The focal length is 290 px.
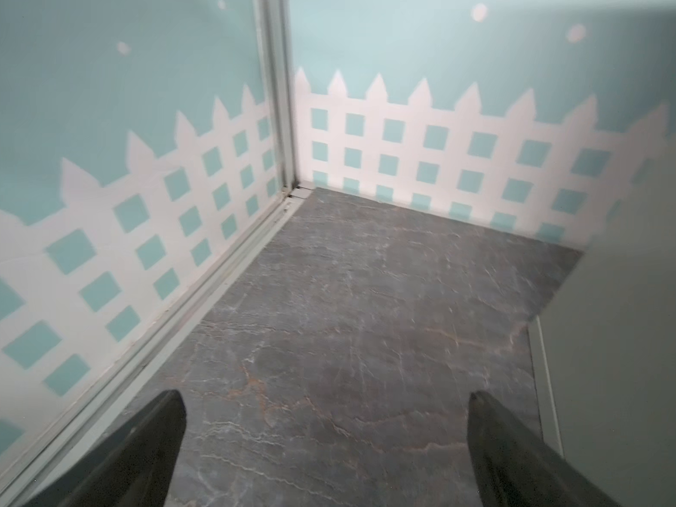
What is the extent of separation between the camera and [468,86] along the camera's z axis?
1.177 feet

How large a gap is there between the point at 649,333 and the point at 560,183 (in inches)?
11.06

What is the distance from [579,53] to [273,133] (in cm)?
39.1

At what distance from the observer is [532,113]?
1.154ft

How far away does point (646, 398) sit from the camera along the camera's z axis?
156 millimetres

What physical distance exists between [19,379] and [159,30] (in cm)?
31.3

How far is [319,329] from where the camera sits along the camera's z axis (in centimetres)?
29.1

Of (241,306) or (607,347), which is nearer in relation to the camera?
(607,347)

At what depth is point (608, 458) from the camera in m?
0.171

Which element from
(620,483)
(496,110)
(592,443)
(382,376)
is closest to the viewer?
(620,483)

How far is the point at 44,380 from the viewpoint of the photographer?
0.249 metres

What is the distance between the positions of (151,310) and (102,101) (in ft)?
0.708

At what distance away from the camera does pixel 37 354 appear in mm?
237

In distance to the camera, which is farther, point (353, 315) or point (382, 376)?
point (353, 315)

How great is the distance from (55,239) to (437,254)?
387 millimetres

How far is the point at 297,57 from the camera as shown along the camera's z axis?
41.2cm

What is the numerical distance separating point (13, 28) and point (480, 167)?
0.473 metres

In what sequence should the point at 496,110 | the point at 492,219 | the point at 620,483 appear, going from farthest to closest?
the point at 492,219
the point at 496,110
the point at 620,483

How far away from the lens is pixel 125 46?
23.5cm

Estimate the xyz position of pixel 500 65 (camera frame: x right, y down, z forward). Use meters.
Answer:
(0.186, -0.203, 0.337)

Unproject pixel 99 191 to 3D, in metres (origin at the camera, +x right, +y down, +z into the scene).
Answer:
(-0.216, -0.053, 0.248)

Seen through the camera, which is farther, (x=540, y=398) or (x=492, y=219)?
(x=492, y=219)

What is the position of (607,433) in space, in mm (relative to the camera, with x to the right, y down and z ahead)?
(152, 95, 175)
